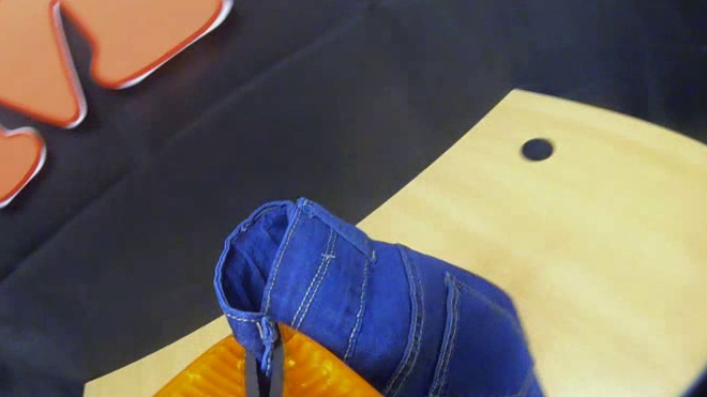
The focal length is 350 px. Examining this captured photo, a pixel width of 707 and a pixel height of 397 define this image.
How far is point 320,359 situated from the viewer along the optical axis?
10.0cm

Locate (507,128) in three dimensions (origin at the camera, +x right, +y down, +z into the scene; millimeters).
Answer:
(221, -102, 438)

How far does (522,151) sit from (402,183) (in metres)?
0.174

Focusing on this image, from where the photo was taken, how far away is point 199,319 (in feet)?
1.293

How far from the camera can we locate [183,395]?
7.1 cm

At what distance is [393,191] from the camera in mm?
471

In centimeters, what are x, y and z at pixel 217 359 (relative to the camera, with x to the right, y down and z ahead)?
(-3.9, 5.9, 9.3)

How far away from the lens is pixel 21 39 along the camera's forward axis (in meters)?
0.163

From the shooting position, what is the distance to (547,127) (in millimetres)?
387

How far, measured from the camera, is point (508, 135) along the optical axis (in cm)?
42.9

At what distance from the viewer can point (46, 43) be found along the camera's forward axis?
18.1cm

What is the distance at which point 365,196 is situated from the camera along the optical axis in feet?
1.476

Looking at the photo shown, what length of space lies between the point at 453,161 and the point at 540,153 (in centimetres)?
12.7

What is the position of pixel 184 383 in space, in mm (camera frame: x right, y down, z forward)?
(-43, 62, 76)
